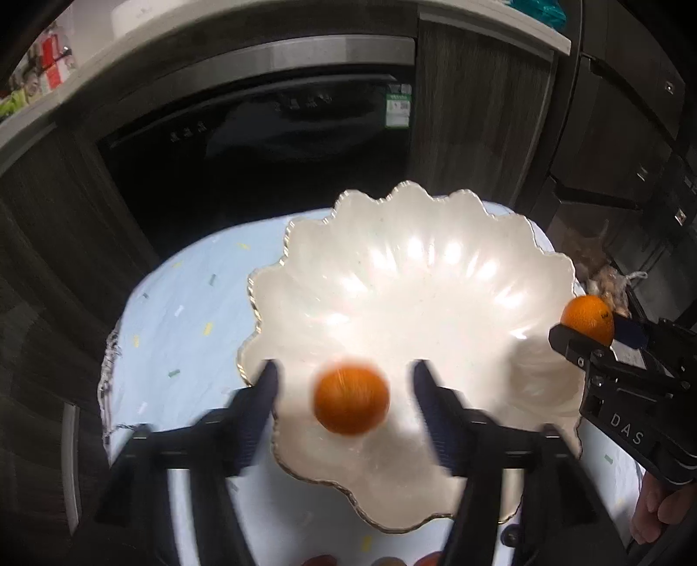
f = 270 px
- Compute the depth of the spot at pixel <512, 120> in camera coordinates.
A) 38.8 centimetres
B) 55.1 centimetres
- A) 38.8 centimetres
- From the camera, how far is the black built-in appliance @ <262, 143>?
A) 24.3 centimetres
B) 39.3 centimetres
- B) 39.3 centimetres
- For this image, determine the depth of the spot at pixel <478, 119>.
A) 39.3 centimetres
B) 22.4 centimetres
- A) 39.3 centimetres
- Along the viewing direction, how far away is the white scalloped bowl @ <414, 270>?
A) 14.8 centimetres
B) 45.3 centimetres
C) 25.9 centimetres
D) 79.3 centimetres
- C) 25.9 centimetres
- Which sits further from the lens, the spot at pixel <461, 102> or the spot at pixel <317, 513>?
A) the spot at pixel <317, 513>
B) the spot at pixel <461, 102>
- B) the spot at pixel <461, 102>
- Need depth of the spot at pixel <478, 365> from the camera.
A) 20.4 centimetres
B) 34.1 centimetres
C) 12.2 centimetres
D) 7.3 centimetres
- A) 20.4 centimetres
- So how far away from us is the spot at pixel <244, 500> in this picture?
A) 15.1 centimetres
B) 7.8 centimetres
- A) 15.1 centimetres
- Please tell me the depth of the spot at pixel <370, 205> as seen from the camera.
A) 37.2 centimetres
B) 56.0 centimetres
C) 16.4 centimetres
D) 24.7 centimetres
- D) 24.7 centimetres
